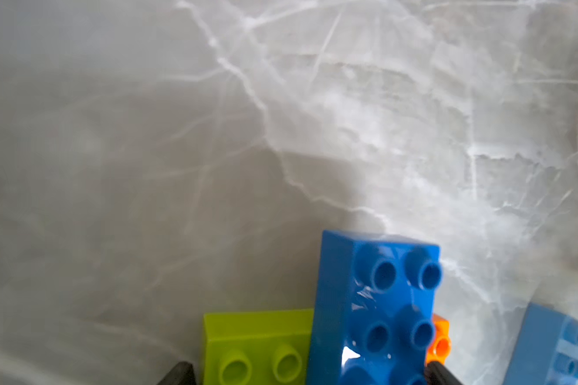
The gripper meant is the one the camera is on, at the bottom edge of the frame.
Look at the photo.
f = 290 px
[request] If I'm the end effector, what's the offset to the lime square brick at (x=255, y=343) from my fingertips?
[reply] 1.5 centimeters to the left, 1.7 centimeters up, 0.1 centimeters back.
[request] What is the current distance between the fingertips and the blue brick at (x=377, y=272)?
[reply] 4.2 centimeters.
